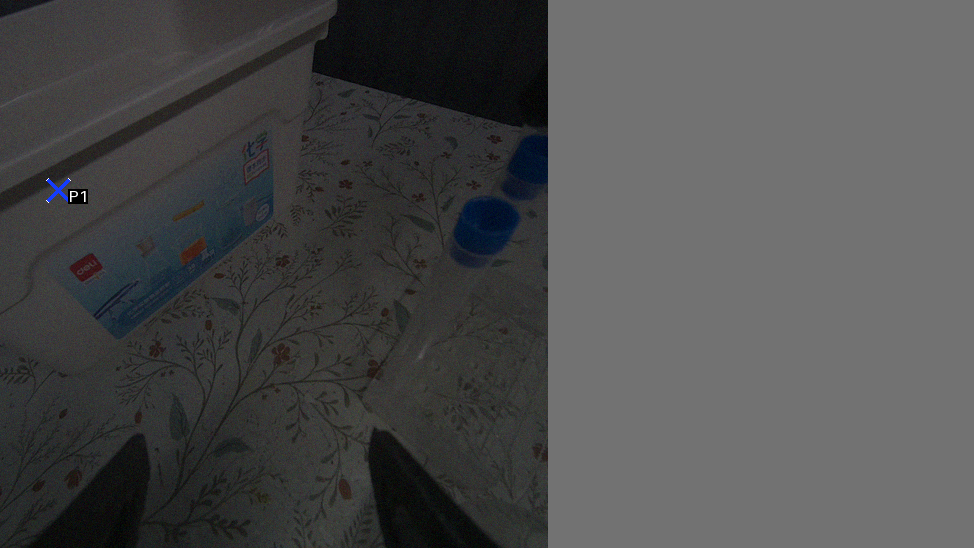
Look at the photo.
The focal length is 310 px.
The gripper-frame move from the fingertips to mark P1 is 9.7cm left, 5.4cm up and 9.3cm forward.
